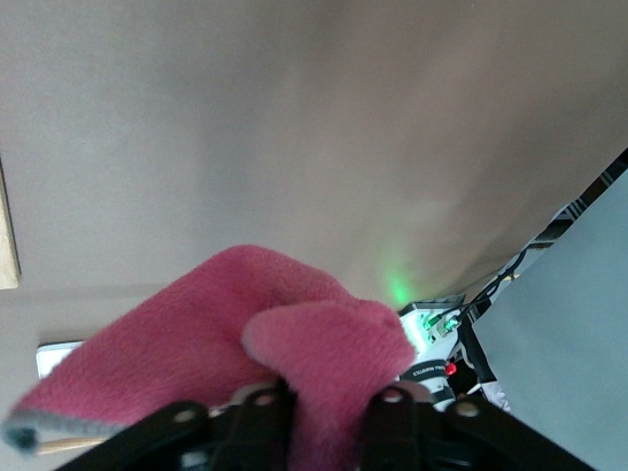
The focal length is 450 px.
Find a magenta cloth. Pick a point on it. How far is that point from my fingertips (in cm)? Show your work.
Where the fingertips would meet: at (340, 358), depth ~ 16.4 cm
Magenta cloth: at (254, 316), depth ~ 14.7 cm
Ahead = object depth - fingertip depth = 14.7 - 16.4 = -1.7 cm
Right of the fingertips ~ -2.8 cm
Down from the fingertips ~ -2.0 cm
Distance = sqrt(ahead**2 + right**2 + down**2) = sqrt((-1.7)**2 + (-2.8)**2 + (-2.0)**2) = 3.8 cm
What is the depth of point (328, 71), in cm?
43.2
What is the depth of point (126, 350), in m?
0.137
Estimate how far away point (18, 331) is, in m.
0.593
